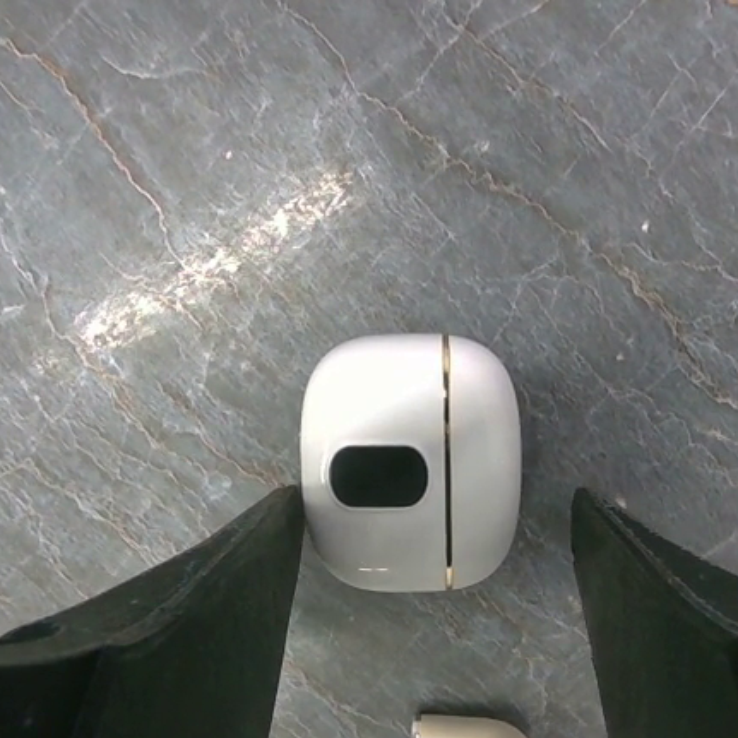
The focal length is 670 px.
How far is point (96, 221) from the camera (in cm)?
14.5
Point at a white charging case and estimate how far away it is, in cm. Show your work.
Location: (408, 420)
Edge pixels: (410, 334), (410, 589)
Size in the image = 589 - 334 = 255 px
Real size ≈ 5.2 cm
Distance = focal length * real size / size in the image = 670 * 5.2 / 255 = 13.7 cm
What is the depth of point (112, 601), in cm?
8.6
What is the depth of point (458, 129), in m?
0.14
